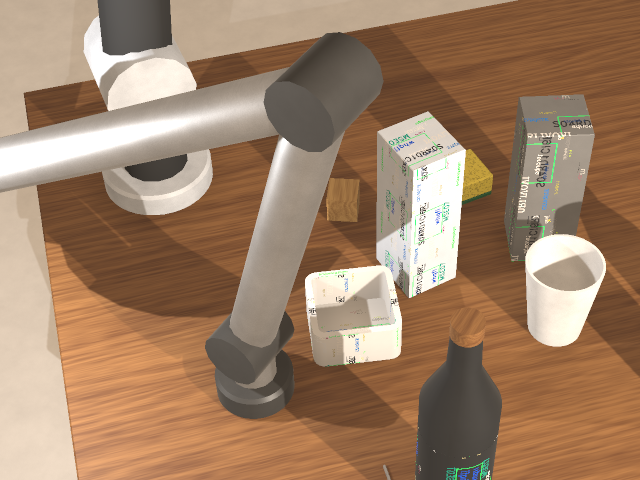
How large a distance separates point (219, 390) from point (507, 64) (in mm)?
709

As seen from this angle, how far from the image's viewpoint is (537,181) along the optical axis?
52.50 inches

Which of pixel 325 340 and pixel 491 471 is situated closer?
pixel 491 471

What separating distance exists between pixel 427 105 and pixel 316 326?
0.469m

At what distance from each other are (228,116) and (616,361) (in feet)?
1.997

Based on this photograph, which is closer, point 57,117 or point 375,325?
point 375,325

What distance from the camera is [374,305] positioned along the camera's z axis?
138.7cm

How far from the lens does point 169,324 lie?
1381mm

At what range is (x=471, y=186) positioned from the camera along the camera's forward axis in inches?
58.44

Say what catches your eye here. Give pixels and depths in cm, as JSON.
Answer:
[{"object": "bin", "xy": [353, 310], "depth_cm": 138.3}, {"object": "box", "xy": [547, 169], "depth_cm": 132.0}]

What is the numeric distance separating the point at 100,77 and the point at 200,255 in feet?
0.825

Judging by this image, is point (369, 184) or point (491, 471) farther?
point (369, 184)

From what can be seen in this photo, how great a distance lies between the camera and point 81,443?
4.165 feet

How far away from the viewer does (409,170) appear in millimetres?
1252

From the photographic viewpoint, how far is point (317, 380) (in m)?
1.318

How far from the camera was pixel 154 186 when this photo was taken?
4.902 ft

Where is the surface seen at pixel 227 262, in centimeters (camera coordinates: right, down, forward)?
(-11.5, 2.8, 144.7)

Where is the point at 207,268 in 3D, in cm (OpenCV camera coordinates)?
(-13.9, 3.5, 144.1)
